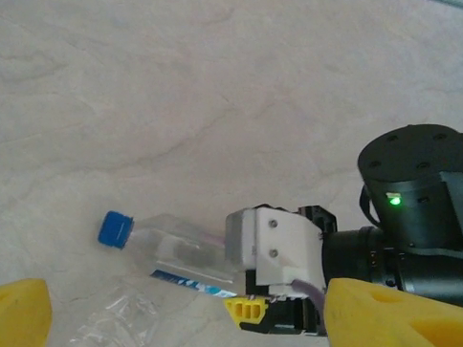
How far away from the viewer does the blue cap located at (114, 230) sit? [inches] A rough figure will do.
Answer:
Depth: 13 inches.
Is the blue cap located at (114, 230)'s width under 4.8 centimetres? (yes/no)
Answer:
Yes
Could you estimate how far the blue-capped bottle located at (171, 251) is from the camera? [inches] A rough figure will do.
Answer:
Close to 14 inches.
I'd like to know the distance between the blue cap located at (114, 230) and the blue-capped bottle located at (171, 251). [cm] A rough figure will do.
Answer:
Roughly 6 centimetres in a straight line.
